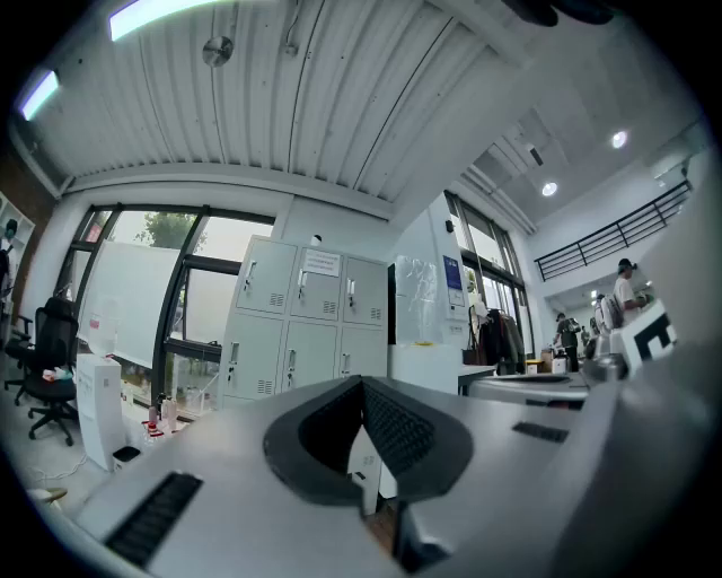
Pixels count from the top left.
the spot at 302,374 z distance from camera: 81 cm
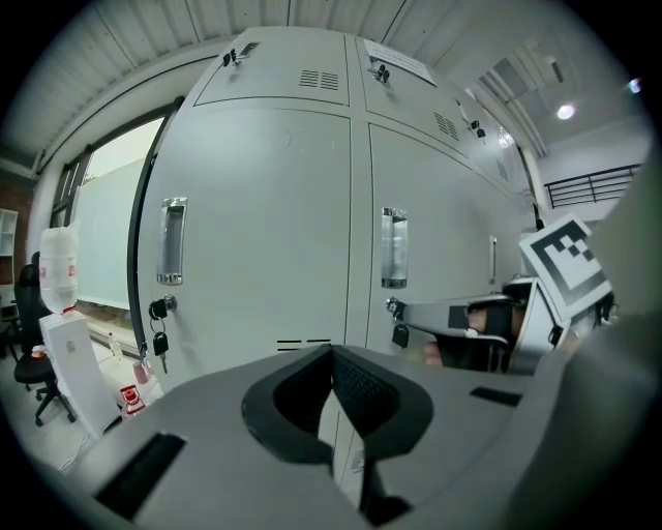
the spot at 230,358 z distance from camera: 16 cm
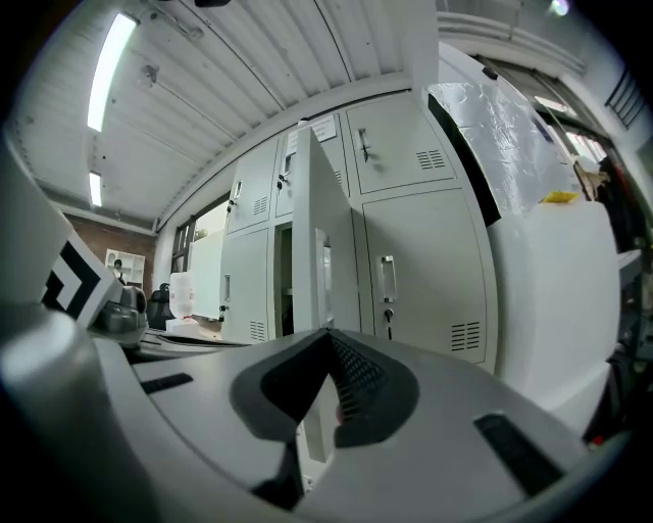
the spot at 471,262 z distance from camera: 27 cm
